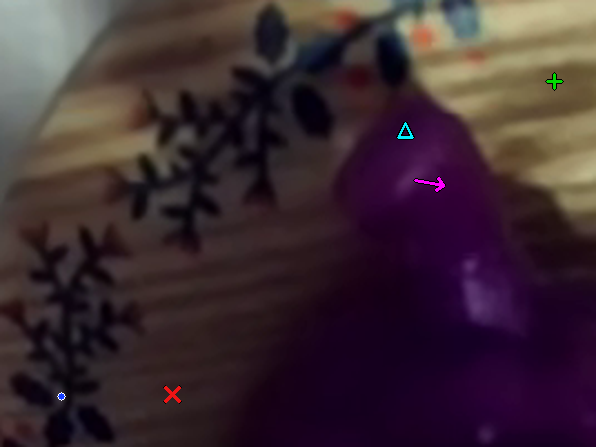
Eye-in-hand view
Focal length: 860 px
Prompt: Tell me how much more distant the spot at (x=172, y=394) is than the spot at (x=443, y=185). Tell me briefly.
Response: The spot at (x=172, y=394) sits 49 mm further back.

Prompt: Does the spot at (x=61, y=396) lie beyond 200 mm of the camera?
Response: No

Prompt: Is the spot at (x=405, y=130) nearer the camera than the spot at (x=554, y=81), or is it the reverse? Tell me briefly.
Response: That would be the spot at (x=405, y=130).

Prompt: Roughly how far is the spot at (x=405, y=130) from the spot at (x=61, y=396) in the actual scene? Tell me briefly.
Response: It's about 83 mm.

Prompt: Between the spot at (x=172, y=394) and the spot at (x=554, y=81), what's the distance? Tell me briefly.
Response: ~79 mm

